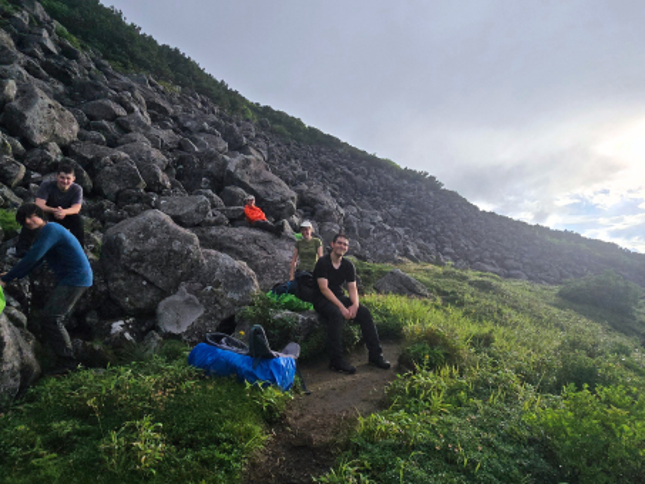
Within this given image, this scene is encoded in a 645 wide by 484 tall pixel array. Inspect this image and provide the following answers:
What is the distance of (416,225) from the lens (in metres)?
33.0

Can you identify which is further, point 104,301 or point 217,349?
point 104,301

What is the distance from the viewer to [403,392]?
5.45m

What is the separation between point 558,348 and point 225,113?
102 feet

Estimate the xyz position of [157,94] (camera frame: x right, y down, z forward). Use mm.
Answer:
(-10678, -9541, 23279)

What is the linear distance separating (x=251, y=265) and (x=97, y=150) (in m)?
6.68

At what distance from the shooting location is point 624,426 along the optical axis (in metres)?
3.45

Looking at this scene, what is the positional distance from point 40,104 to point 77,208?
277 inches

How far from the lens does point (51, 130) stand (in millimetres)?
11251

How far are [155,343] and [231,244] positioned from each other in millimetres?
4699

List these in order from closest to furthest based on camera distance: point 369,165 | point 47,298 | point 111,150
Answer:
point 47,298 < point 111,150 < point 369,165

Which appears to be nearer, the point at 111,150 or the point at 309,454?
the point at 309,454

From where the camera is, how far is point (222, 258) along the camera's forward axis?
27.0 ft

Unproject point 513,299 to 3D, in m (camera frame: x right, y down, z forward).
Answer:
(9.36, 2.83, 17.31)

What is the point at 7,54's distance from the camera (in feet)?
42.5

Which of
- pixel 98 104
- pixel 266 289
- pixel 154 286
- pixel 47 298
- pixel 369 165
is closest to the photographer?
pixel 47 298

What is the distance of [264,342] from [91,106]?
49.8 feet

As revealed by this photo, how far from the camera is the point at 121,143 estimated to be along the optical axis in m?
13.9

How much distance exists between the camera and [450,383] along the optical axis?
5775 millimetres

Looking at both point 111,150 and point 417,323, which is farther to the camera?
point 111,150

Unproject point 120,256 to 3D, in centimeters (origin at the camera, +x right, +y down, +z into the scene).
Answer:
(-412, 30, 735)

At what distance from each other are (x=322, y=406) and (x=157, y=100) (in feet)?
71.5

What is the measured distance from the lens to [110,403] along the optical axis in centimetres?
430
